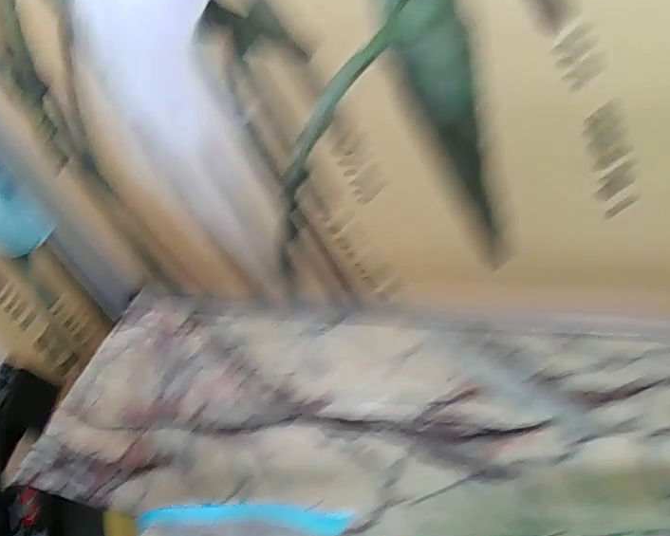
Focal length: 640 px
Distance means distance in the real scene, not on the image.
**Measure pixel (51, 66) to pixel (488, 127), straight line.**
408 millimetres

**What distance is pixel (526, 176) from the camera at?**
418 millimetres

**Check whether the distance from the camera to pixel (375, 9) is below 300 millimetres.**
No

**Can you measure pixel (526, 176) to pixel (225, 510)?**
335 millimetres

**Need depth of pixel (492, 387) from the camera.**
451 millimetres

**Say how far pixel (492, 387) is from pixel (375, 9).**
274 millimetres

**How far into the scene is pixel (51, 66), counting from the camera?**
544 millimetres

